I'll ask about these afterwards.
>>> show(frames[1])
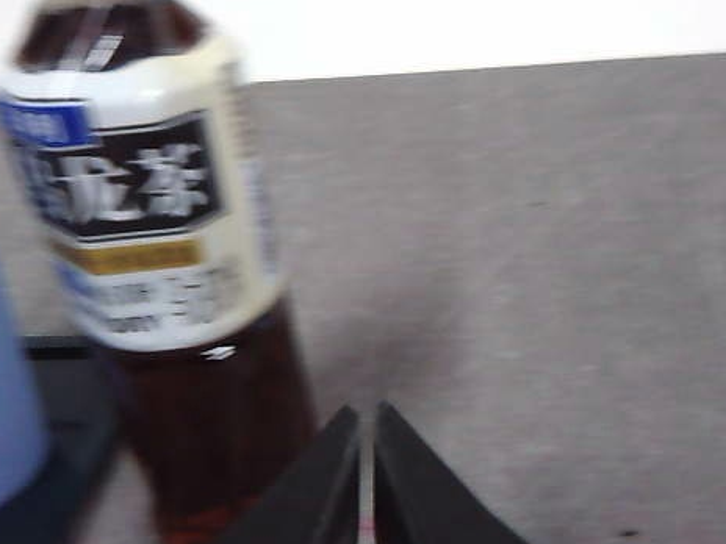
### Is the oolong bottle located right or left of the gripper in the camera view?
Left

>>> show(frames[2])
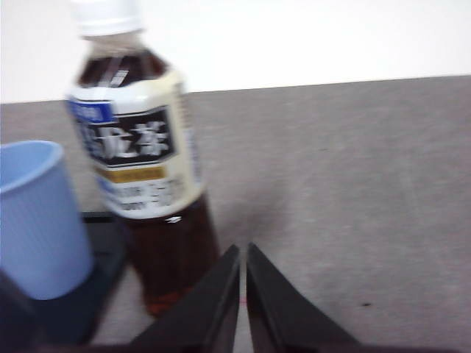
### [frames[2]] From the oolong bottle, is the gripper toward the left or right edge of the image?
Right

